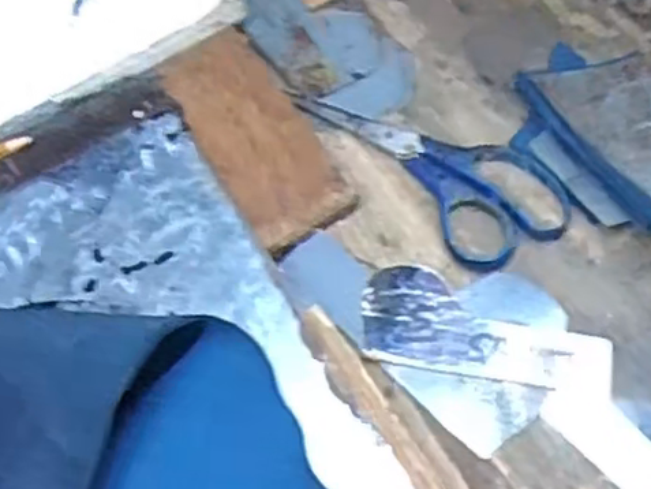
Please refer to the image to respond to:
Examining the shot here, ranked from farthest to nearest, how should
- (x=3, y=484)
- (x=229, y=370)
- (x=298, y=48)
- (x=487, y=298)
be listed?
(x=298, y=48) > (x=487, y=298) > (x=229, y=370) > (x=3, y=484)

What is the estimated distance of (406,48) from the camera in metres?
0.553

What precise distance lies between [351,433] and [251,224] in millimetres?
127

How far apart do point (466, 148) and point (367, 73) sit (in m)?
0.081

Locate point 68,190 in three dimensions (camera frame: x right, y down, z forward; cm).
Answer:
(-14.2, -3.0, 49.4)

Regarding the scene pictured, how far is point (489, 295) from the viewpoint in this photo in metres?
0.472

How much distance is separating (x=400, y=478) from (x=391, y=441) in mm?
18

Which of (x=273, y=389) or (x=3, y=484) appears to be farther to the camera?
(x=273, y=389)

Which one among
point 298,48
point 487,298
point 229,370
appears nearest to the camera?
point 229,370

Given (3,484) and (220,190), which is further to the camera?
(220,190)

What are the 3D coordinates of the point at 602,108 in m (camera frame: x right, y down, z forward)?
(0.150, -0.073, 0.490)

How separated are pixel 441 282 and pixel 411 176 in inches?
2.65

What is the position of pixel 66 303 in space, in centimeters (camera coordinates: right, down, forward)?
(-13.5, 3.1, 46.3)

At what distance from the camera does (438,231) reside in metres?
0.493

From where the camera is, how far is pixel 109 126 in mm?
508

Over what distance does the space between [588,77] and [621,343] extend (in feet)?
0.490

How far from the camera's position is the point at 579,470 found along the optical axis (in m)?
0.430

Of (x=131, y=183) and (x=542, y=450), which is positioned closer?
(x=542, y=450)

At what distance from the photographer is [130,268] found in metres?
0.471

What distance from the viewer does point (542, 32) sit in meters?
0.551

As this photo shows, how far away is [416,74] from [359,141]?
59 mm

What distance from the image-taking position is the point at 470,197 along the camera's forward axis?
49.6 cm

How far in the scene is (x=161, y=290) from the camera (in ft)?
1.511
